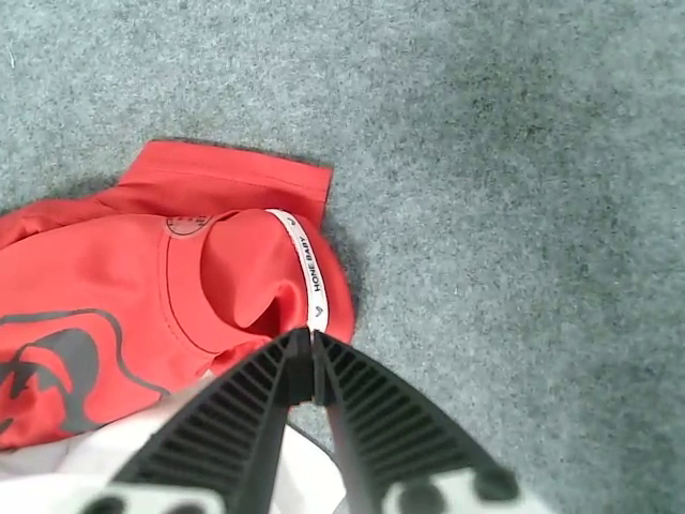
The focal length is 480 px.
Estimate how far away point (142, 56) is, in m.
0.266
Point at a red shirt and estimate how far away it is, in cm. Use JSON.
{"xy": [128, 278], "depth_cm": 21.8}
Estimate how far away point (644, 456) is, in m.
0.242
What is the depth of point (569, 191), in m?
0.239
